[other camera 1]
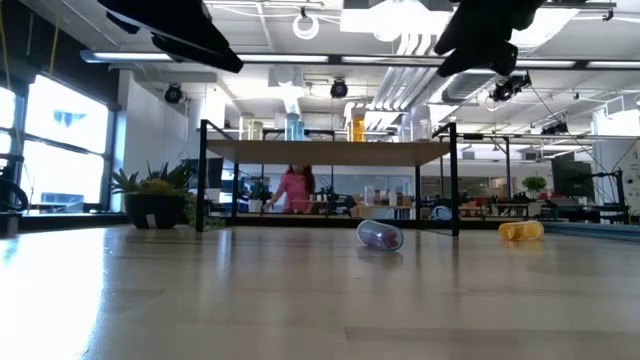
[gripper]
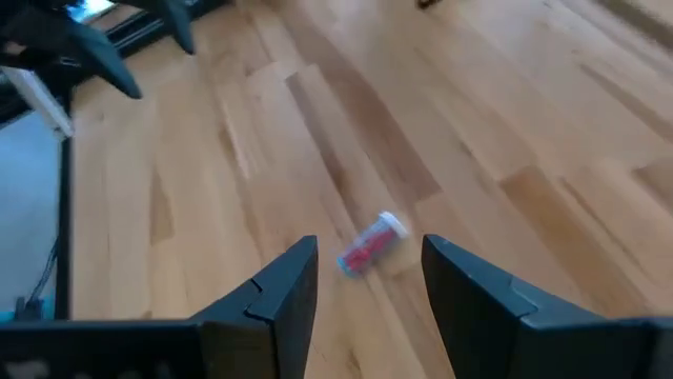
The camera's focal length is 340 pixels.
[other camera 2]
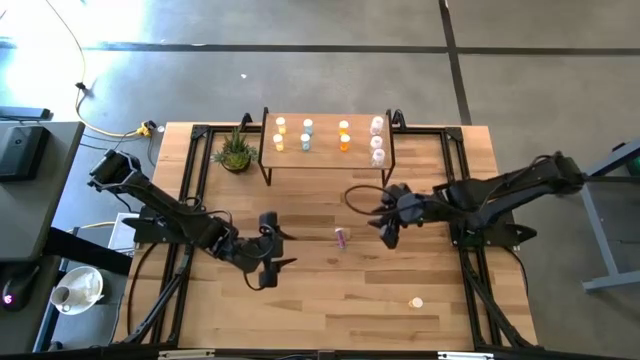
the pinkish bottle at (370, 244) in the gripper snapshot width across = 3 cm
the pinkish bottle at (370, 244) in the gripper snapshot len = 6 cm
